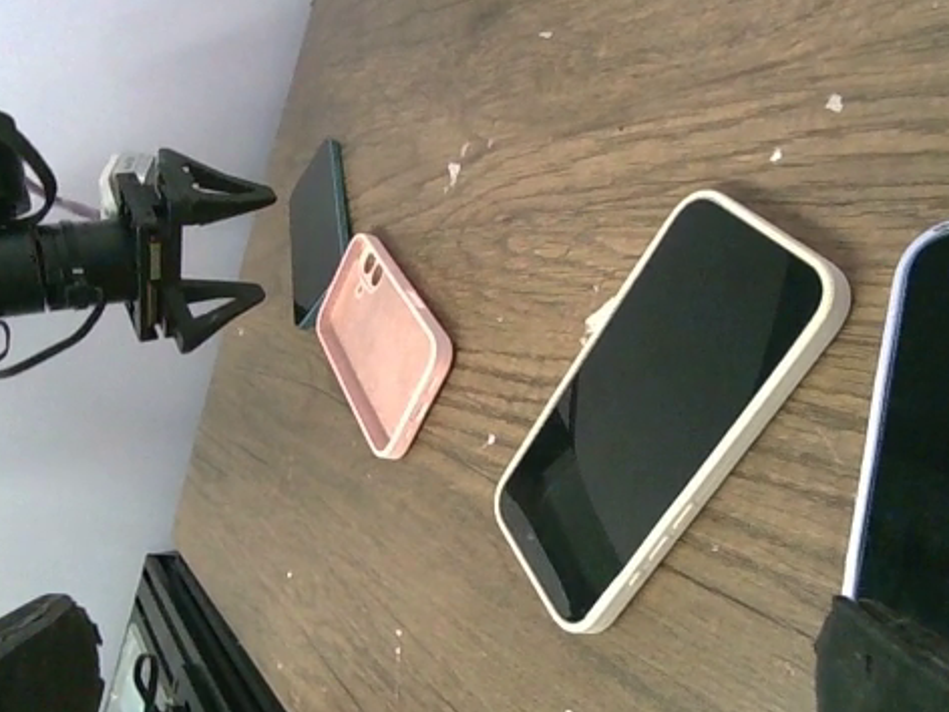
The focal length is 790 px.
If the phone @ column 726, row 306 switched sides relative to the gripper, would it end up on the camera's right? Format: JSON
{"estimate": "no"}
Dragging the phone to the right in the image: toward the centre or away from the centre? Format: JSON
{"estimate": "away from the centre"}
